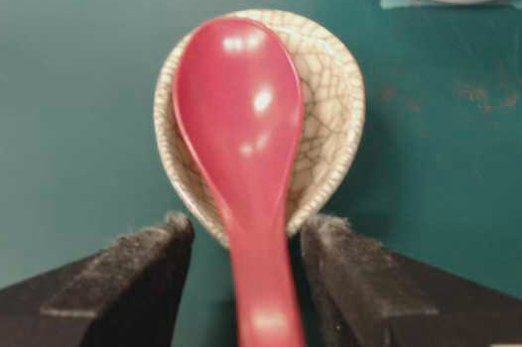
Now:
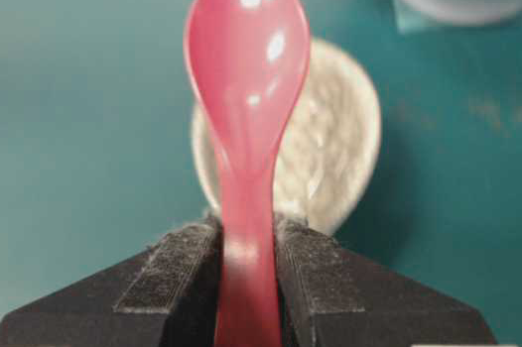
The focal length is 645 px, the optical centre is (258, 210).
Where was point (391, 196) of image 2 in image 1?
[374, 185]
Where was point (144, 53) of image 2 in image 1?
[101, 22]
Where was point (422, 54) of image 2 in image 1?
[406, 32]
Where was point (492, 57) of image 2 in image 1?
[481, 38]
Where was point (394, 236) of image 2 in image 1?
[377, 228]
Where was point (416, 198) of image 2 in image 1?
[401, 187]
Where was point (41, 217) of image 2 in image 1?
out of view
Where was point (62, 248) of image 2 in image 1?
[0, 237]
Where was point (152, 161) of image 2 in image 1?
[107, 140]
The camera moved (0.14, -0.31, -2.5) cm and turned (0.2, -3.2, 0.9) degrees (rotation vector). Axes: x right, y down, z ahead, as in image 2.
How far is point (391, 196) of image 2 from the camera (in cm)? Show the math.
Match in image 1: (374, 185)
Lens distortion: small
With the camera's turn undone = (374, 185) rotated by (-0.2, 3.2, -0.9) degrees = (411, 185)
Disparity in x = 411 - 391 = 20 px
Pixels from centre = 411 - 258 = 153 px
Depth = (focal length · move right - pixels from centre · move ahead) / disparity = (645 · 0.14 - 153 · (-2.5)) / 20 = (90.3 - (-382.5)) / 20 = 472.8 / 20 = 23.6 cm
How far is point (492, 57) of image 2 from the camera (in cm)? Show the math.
Match in image 1: (481, 38)
Lens distortion: small
With the camera's turn undone = (481, 38) rotated by (-0.2, 3.2, -0.9) degrees = (519, 33)
Disparity in x = 519 - 492 = 27 px
Pixels from centre = 519 - 258 = 261 px
Depth = (focal length · move right - pixels from centre · move ahead) / disparity = (645 · 0.14 - 261 · (-2.5)) / 27 = (90.3 - (-652.5)) / 27 = 742.8 / 27 = 27.5 cm
